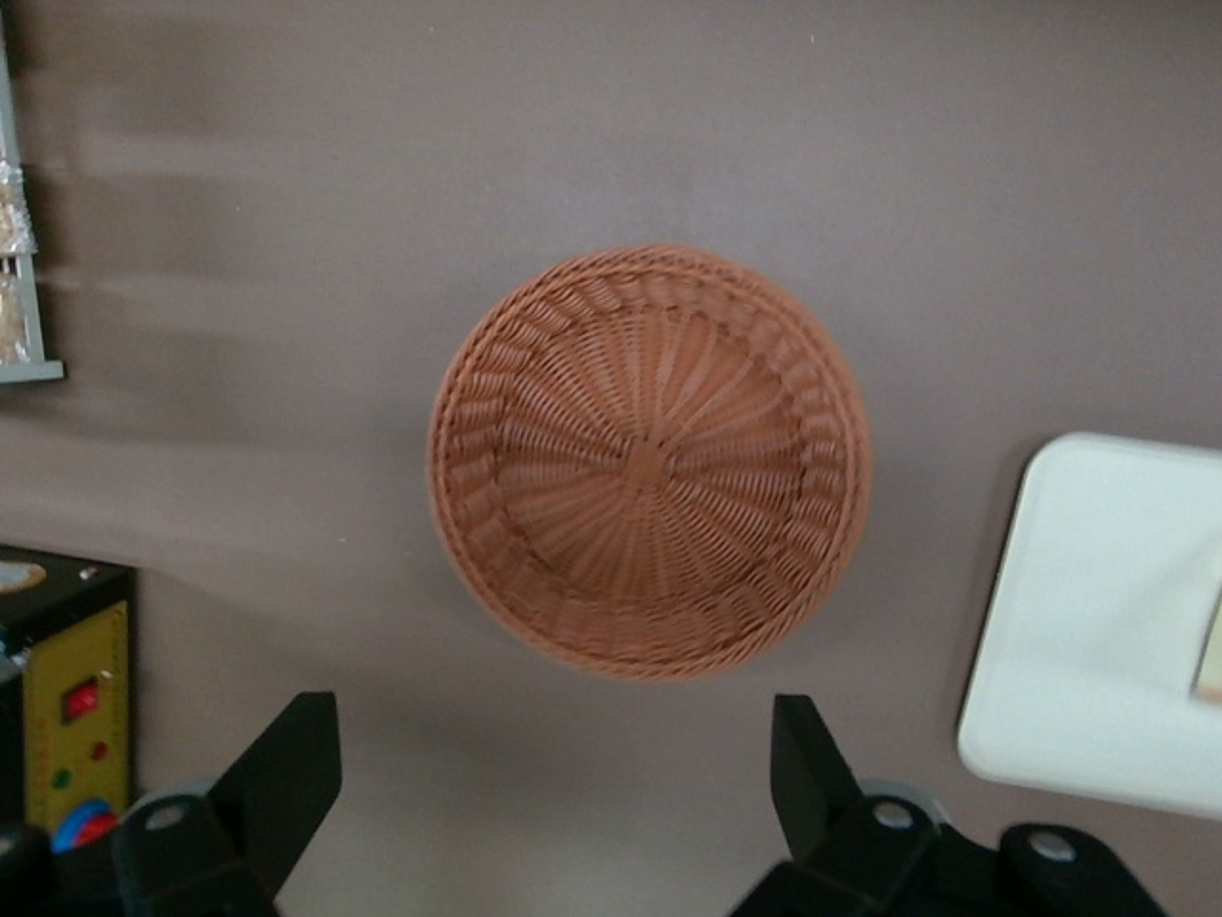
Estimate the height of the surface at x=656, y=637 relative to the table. Its height is 34 millimeters.
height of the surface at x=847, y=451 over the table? Its height is 57 millimeters.
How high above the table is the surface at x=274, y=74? Its height is 0 millimeters.
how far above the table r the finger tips The drop is 389 millimeters.
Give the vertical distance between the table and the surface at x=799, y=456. It's 16 millimeters up.
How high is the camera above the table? It's 537 millimeters up.
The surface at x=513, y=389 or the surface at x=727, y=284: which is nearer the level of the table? The surface at x=513, y=389 is lower.
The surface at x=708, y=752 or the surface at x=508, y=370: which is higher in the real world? It's the surface at x=508, y=370.
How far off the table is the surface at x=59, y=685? It's 85 millimeters up.
